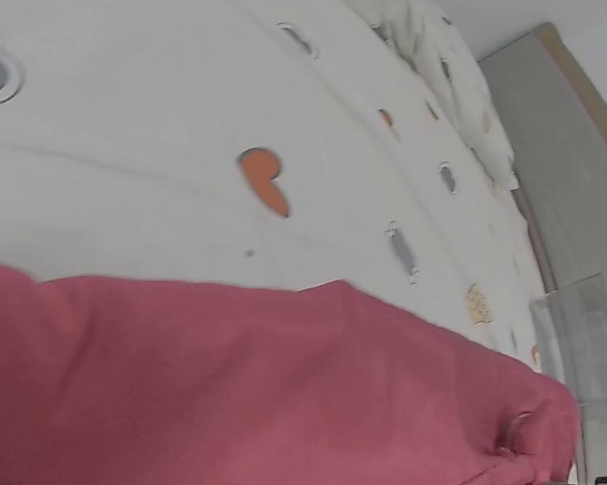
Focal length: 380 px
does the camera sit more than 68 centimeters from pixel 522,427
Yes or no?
no
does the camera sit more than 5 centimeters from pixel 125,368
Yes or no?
yes
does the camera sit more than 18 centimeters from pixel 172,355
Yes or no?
no
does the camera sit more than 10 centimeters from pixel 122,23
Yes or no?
yes
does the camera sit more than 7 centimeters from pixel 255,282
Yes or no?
yes
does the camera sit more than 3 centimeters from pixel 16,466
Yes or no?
yes
